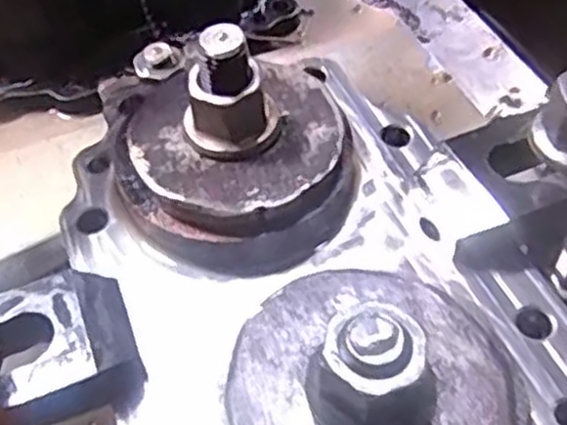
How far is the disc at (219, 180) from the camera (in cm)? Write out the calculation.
Endpoints: (126, 135), (346, 135)
Actual size ≈ 7.3 cm
Size in the image = 346 - 126 = 220 px
Focal length ≈ 780 px
Distance from the camera = focal length · actual size / size in the image = 780 · 7.3 / 220 = 25.9 cm
